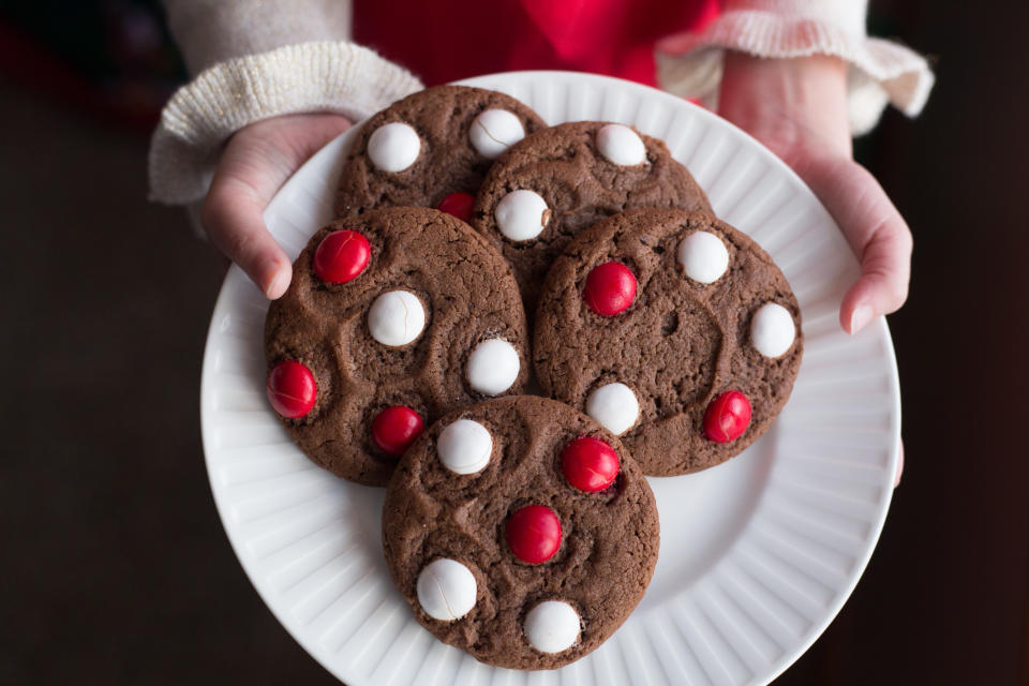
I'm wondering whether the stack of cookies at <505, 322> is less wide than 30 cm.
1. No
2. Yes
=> 2
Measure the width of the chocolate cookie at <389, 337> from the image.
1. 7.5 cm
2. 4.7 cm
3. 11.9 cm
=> 1
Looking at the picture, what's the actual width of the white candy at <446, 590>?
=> 1.6 cm.
